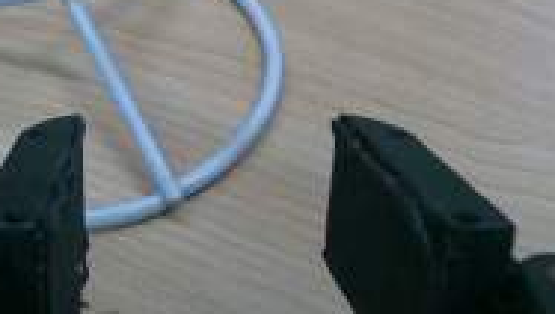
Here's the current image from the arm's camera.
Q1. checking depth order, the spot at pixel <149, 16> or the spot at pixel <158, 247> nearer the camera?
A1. The spot at pixel <158, 247>.

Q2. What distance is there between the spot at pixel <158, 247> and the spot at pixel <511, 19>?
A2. 0.159 m.

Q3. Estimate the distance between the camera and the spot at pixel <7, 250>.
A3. 0.069 m.

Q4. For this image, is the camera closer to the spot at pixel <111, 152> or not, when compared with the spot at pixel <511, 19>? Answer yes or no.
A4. Yes.

